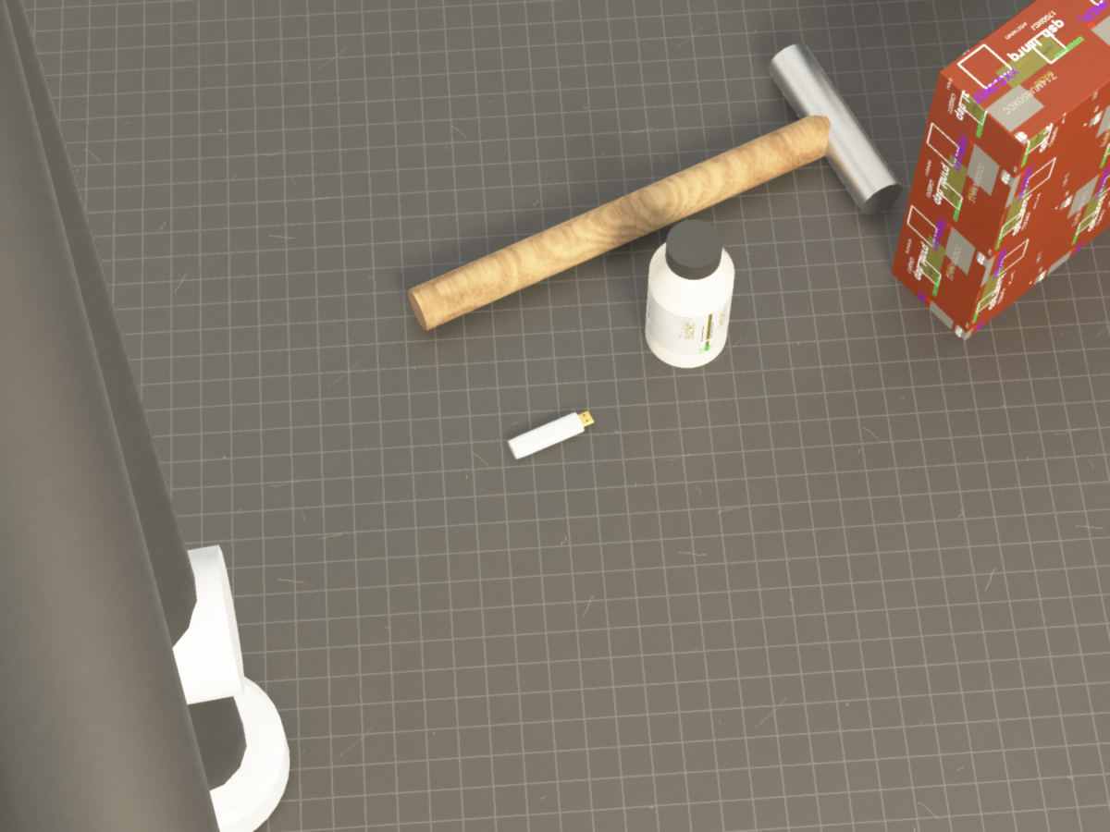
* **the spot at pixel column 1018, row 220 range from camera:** 126 cm.
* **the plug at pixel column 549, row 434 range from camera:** 132 cm.
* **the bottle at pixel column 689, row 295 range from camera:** 128 cm.
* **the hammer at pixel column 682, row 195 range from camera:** 137 cm.
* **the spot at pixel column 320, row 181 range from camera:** 140 cm.
